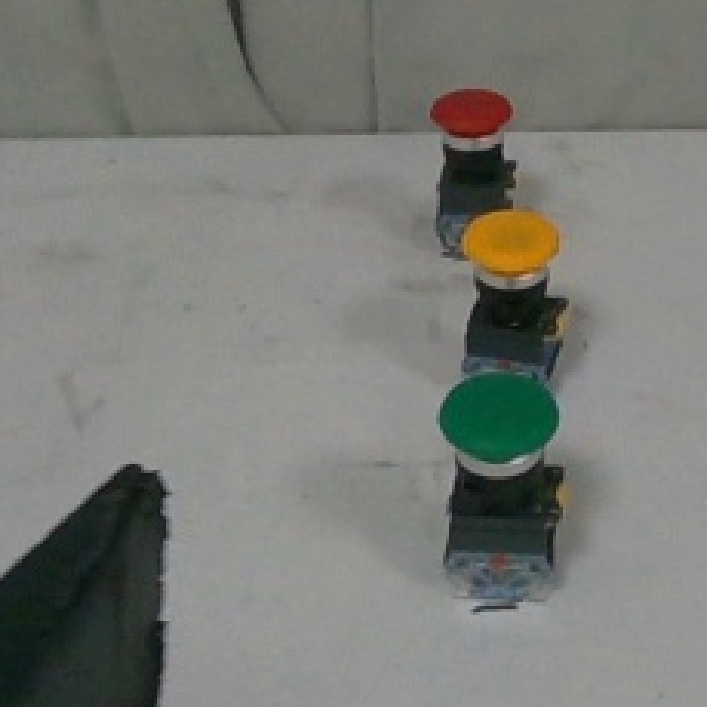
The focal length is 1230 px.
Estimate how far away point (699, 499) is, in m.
0.456
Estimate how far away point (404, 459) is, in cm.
47.7
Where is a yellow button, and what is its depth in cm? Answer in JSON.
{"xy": [508, 241], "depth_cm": 47.1}
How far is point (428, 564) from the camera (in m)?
0.431
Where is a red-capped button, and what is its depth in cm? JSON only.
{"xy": [468, 112], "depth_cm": 56.9}
